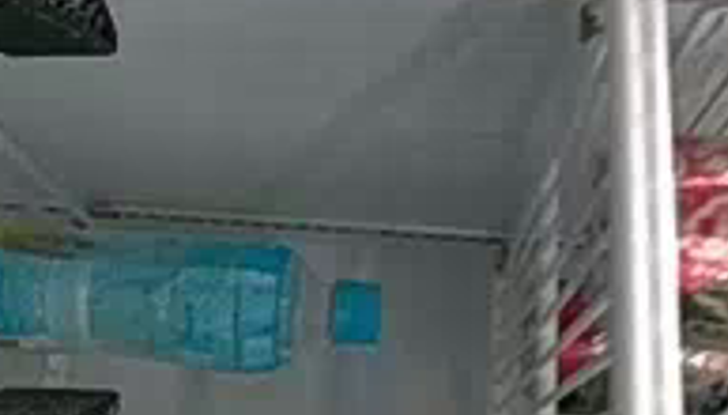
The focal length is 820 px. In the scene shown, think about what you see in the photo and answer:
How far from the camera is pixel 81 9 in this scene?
177mm

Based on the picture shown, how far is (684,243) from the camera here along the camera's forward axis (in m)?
0.223

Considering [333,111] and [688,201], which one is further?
[333,111]

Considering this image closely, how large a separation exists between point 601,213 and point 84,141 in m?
0.295

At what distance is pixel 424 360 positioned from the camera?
543 millimetres

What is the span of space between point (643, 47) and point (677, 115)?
0.165 meters

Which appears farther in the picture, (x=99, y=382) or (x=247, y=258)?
(x=99, y=382)

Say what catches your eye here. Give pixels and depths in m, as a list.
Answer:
- blue-capped bottle (175, 299): 0.375 m

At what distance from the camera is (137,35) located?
337 mm

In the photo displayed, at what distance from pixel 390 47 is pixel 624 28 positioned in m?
0.130

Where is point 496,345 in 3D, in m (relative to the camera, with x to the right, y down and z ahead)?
(0.084, 0.087, 0.516)

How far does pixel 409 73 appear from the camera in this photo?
0.347 m

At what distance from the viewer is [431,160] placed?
1.420 ft

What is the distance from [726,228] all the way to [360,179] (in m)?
0.264

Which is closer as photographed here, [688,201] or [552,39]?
[688,201]

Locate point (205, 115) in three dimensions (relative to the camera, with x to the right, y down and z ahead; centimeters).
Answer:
(-7.7, -4.5, 40.3)

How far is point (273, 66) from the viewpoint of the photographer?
350mm

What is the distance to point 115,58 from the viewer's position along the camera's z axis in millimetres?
357
